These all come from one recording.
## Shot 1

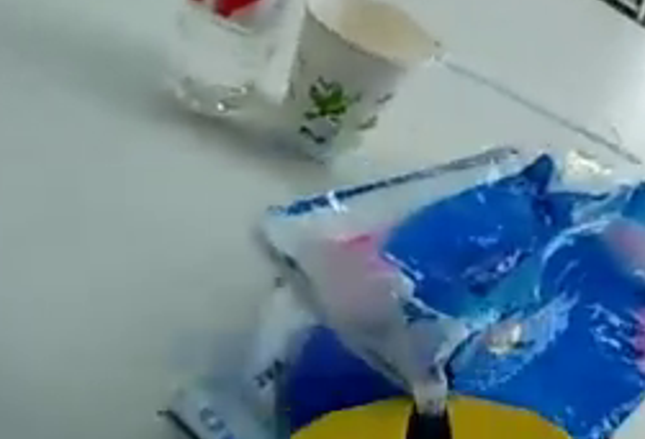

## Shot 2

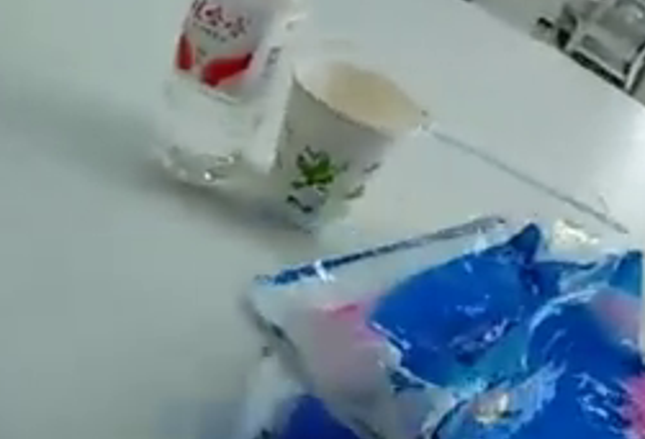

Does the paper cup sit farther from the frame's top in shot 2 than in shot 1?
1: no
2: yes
2
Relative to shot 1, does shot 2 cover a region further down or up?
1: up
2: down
1
